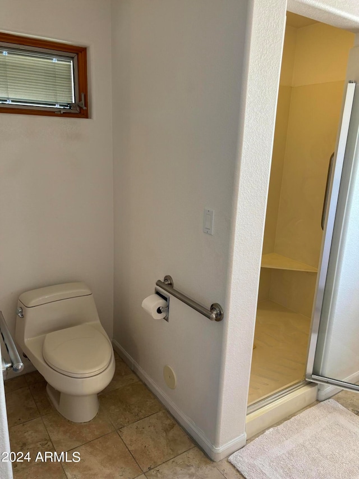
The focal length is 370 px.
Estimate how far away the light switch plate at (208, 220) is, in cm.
170.4
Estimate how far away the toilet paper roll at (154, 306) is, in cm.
205.9
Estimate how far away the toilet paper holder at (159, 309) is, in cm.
209.0
